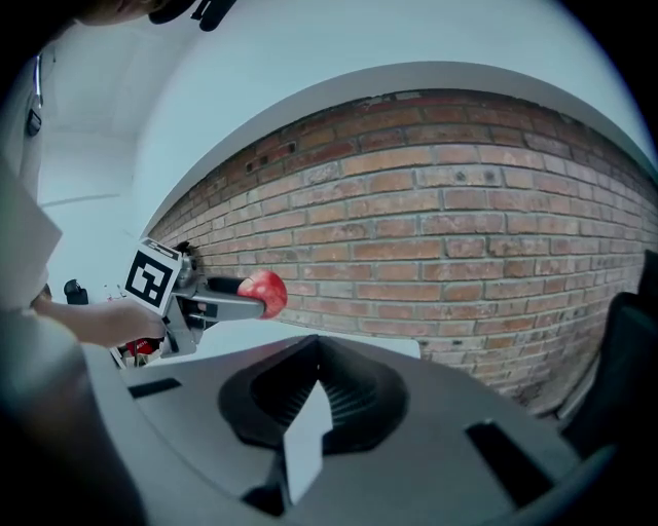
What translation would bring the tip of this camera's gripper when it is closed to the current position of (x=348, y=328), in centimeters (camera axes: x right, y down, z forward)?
(7.9, 16.2, 37.2)

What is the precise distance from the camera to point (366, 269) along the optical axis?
16.33 inches

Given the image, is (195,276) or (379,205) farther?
(379,205)

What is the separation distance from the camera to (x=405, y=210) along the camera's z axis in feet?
1.127

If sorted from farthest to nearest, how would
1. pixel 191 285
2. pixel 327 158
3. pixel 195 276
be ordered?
1. pixel 327 158
2. pixel 195 276
3. pixel 191 285

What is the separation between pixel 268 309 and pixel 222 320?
0.219 ft

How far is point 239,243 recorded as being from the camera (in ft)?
1.917

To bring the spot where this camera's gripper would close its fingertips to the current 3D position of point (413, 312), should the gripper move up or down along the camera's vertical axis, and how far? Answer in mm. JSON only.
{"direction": "down", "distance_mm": 89}

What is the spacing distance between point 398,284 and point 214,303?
1.311 ft

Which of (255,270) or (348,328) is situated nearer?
(348,328)

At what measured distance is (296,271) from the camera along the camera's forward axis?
19.87 inches

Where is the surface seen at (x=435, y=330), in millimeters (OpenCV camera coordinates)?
(315, 196, 371)

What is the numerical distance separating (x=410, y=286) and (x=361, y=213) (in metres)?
0.231

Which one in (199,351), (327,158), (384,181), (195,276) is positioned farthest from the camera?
(199,351)

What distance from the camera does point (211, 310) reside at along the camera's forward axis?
0.166 metres

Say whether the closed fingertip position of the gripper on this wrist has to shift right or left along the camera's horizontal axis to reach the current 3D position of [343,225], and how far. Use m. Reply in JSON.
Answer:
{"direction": "right", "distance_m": 0.056}

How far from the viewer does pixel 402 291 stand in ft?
1.274

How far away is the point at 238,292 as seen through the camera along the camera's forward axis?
0.223 metres

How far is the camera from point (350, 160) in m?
0.363

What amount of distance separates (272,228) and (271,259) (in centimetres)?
10.9

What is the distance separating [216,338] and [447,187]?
2.996 ft

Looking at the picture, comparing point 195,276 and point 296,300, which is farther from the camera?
point 296,300

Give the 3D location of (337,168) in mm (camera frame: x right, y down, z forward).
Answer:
(32, -251, 381)

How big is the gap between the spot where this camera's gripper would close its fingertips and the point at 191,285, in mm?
190

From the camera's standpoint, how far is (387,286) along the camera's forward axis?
40.2cm

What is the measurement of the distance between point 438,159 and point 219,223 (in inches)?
32.22

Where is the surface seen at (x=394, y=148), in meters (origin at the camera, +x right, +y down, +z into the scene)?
(0.169, -0.281, 0.315)
